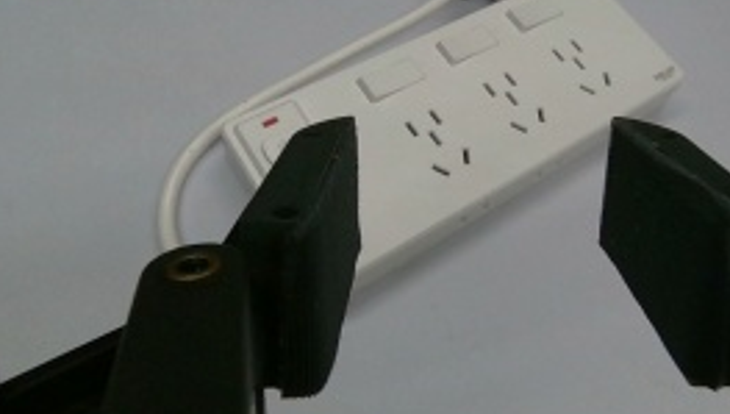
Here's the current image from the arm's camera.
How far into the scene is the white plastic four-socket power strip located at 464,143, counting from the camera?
26.0 centimeters

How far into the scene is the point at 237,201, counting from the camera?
26.9 centimeters

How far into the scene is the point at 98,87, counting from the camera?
28.9 centimeters

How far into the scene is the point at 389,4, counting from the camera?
32.3 centimeters

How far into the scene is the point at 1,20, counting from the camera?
30.1 centimeters

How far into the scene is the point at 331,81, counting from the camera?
26.8 centimeters

